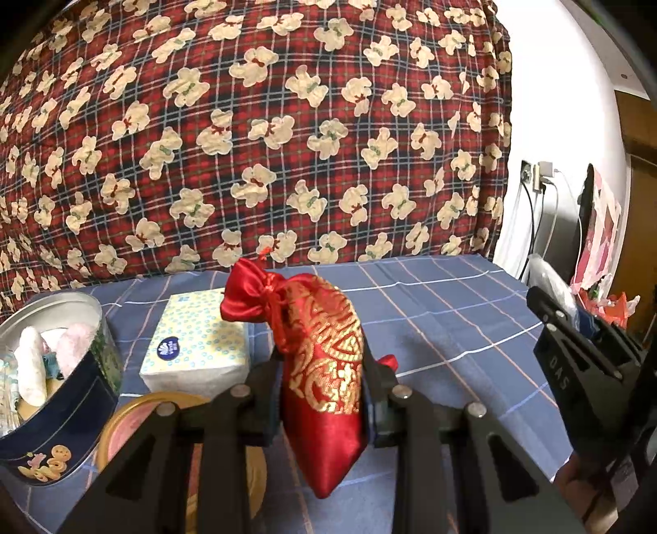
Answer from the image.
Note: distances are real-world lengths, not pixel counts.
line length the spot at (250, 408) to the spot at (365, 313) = 28 cm
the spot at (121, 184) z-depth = 30 cm
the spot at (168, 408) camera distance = 6 cm
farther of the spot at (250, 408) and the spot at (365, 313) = The spot at (365, 313)
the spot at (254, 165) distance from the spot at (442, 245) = 46 cm
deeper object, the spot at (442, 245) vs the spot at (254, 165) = The spot at (442, 245)
